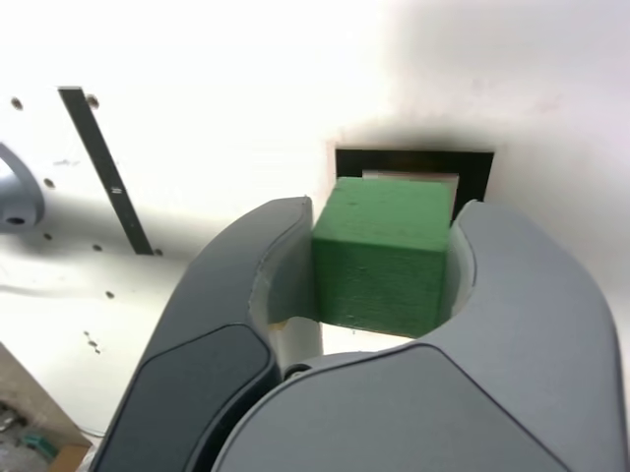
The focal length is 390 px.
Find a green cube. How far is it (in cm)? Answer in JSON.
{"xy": [381, 228], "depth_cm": 11.2}
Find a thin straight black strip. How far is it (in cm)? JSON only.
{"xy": [73, 95], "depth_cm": 26.3}
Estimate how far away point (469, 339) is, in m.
0.063
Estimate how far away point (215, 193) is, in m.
0.292
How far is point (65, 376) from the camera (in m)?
0.550
